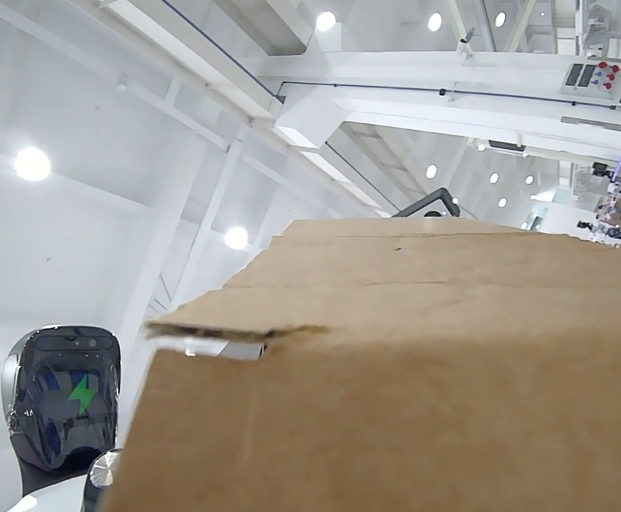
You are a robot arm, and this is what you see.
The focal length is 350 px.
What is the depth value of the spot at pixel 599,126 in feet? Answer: 10.5 ft.
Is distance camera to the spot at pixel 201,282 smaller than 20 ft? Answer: Yes.
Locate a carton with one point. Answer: 429,466
